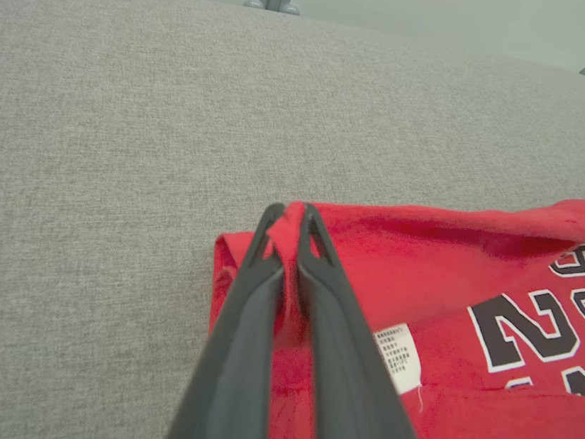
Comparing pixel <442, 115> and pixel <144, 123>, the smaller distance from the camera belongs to pixel <144, 123>.
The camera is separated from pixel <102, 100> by 0.199 metres.
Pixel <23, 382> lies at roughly 0.128 metres from the camera.
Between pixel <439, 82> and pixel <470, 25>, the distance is 0.569 metres.
